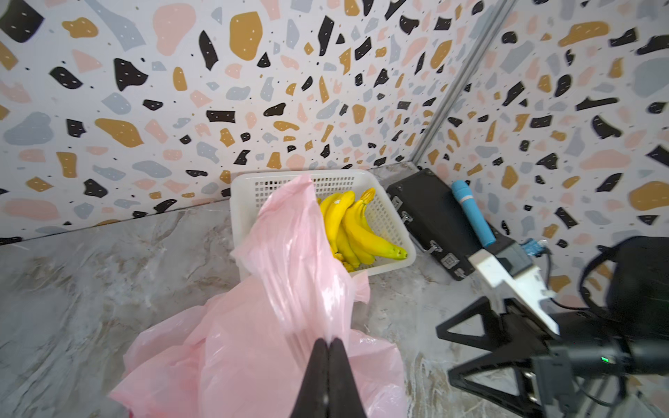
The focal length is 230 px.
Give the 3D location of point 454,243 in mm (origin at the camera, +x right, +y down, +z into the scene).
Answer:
(309, 61, 586)

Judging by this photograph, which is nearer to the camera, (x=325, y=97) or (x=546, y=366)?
(x=546, y=366)

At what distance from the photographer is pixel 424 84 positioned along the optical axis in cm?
66.5

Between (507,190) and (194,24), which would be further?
(507,190)

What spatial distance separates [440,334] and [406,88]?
57.7cm

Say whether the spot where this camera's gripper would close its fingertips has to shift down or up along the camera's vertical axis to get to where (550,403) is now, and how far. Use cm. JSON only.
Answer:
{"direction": "down", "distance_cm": 9.8}

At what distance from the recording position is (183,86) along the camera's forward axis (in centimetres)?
38.2

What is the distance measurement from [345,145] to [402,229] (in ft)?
0.992

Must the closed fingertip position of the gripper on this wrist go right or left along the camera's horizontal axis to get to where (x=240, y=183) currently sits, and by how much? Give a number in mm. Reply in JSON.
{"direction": "left", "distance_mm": 188}

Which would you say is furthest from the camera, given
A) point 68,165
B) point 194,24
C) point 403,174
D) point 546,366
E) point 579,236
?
point 403,174

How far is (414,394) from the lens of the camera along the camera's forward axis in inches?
16.83

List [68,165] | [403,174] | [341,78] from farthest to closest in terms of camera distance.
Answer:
[403,174] > [341,78] > [68,165]

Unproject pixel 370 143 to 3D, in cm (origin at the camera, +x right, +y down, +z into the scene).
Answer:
(12.6, -21.7, 73.4)

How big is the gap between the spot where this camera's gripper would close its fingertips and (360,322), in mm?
418

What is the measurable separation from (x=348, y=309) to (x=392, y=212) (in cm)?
45.4

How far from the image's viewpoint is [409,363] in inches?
18.02

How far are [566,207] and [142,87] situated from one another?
92.0 cm

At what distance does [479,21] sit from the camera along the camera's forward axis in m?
0.595

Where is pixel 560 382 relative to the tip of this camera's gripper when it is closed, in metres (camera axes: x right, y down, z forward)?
(0.199, 0.083, 0.107)

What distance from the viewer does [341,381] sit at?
70 millimetres

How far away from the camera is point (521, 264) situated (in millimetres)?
235

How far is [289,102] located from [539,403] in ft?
1.814

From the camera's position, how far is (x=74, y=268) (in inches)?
16.33

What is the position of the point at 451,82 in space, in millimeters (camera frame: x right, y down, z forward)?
(362, -382, 704)

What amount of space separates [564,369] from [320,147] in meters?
0.579

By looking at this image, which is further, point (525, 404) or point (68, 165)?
point (68, 165)

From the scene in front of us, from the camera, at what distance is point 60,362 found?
34.1cm
